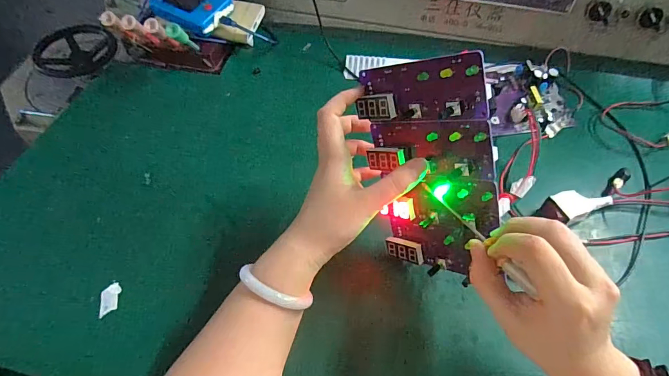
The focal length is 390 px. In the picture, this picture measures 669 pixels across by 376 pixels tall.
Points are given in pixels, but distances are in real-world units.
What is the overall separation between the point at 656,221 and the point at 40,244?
0.645 meters

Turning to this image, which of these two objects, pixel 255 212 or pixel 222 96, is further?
pixel 222 96

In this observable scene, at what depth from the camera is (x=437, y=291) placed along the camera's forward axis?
0.380 m

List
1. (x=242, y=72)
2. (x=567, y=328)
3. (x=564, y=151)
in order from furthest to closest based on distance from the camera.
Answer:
(x=242, y=72)
(x=564, y=151)
(x=567, y=328)

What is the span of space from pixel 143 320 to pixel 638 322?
0.460 metres

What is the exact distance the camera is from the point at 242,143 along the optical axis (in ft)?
1.639

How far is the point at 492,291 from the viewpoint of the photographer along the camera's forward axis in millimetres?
285

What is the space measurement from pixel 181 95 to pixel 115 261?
0.780 ft

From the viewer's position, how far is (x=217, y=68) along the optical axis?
0.565 metres

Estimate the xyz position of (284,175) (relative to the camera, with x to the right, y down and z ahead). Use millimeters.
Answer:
(-63, -16, 487)

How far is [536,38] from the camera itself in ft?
1.790

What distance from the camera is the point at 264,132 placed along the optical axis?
515 millimetres

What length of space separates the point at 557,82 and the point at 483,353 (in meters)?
0.377

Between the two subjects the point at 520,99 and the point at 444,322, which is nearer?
the point at 444,322

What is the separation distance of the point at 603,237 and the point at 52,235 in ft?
1.912

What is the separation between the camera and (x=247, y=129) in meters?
0.516

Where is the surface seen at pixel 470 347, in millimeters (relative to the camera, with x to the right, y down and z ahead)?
(123, 144, 355)

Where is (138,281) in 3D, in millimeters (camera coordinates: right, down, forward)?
(-194, 92, 391)

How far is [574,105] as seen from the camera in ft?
1.668

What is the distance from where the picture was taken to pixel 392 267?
1.288 ft

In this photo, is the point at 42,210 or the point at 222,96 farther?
the point at 222,96

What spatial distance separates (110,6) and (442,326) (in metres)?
1.071

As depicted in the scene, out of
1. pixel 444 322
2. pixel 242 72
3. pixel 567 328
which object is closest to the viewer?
pixel 567 328
